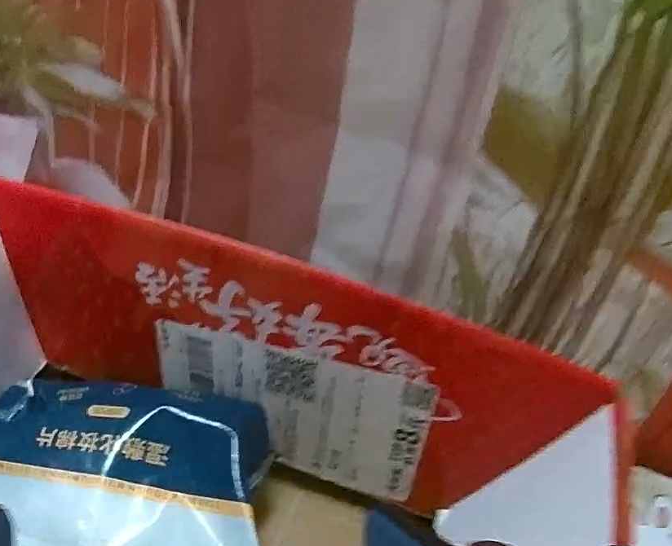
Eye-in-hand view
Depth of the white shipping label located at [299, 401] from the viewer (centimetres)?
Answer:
26.8
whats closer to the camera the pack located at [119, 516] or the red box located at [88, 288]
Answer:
pack
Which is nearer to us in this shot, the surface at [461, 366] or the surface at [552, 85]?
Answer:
surface at [461, 366]
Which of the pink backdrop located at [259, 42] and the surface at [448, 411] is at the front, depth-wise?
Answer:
surface at [448, 411]
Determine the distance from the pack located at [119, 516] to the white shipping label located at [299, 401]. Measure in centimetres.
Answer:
9.4
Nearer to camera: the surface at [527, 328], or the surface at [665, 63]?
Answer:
surface at [665, 63]
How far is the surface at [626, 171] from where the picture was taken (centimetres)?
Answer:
33.7
